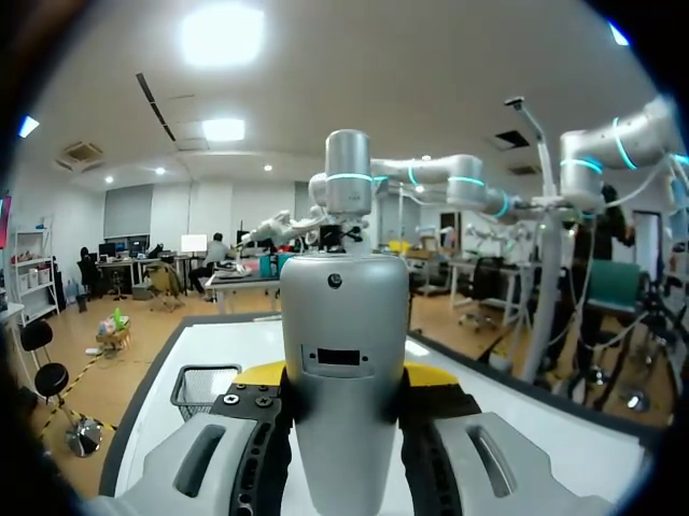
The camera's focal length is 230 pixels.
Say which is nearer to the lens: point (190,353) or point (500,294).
Point (190,353).

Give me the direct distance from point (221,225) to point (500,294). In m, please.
5.18 m.

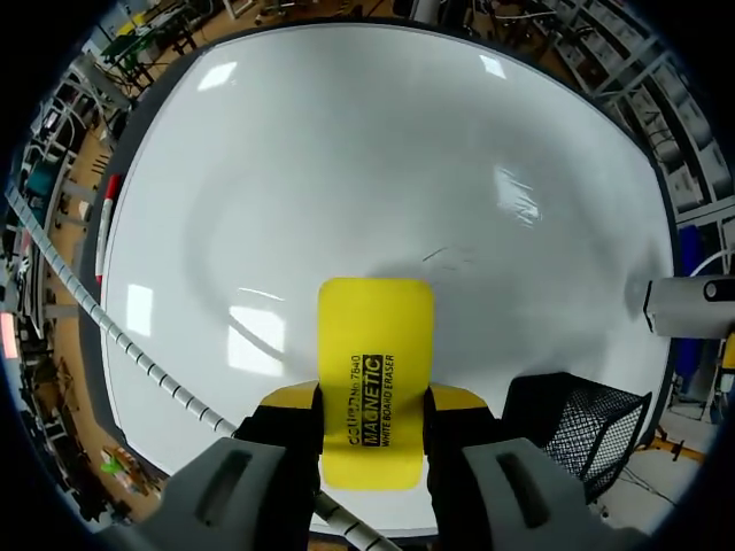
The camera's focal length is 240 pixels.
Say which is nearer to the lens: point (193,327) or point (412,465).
Point (412,465).

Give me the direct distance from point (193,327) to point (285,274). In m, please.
0.09 m.

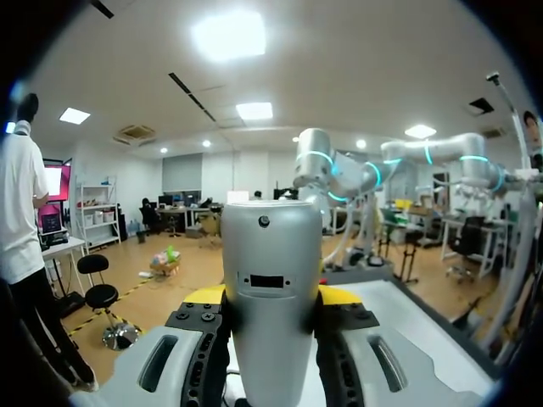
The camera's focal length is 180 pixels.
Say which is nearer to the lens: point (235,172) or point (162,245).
Point (162,245).

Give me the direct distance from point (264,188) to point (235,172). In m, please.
0.96 m.

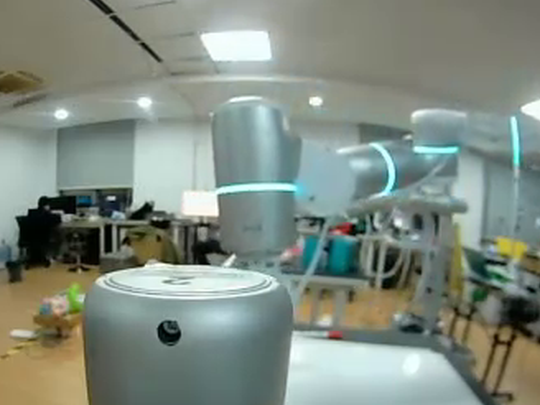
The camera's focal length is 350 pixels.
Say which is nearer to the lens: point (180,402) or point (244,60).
Point (180,402).

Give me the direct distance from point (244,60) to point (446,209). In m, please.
2.58 m.

